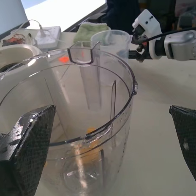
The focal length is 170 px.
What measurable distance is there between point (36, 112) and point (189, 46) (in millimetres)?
361

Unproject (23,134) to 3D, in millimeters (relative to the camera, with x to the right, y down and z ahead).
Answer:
(-29, 14, 64)

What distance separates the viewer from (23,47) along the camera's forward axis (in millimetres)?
277

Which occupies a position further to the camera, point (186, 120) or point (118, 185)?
point (118, 185)

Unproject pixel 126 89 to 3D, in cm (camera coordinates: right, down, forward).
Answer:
(2.7, -0.8, 16.0)

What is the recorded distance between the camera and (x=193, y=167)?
0.258 feet

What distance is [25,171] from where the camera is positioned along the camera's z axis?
0.062 m

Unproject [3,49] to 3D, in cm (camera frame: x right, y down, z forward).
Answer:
(-15.8, -8.1, 27.7)

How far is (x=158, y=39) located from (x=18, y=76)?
333 mm

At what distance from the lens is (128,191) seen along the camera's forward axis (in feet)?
0.790

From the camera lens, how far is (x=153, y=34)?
38.9cm

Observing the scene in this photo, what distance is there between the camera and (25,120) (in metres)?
0.075

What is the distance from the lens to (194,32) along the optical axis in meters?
0.345

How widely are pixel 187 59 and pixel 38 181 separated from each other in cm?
39.2

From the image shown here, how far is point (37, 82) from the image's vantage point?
19.9 centimetres

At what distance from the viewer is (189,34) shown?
0.348 meters

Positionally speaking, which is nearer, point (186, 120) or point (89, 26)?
point (186, 120)

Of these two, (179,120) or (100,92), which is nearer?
(179,120)

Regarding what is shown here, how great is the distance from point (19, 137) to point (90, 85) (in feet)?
0.516

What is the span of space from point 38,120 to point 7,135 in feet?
0.045

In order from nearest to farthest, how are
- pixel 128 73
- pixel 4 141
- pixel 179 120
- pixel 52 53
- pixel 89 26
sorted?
pixel 4 141 < pixel 179 120 < pixel 128 73 < pixel 52 53 < pixel 89 26

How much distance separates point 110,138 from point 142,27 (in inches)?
13.22

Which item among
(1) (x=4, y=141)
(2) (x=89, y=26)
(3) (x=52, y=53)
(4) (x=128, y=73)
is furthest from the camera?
(2) (x=89, y=26)
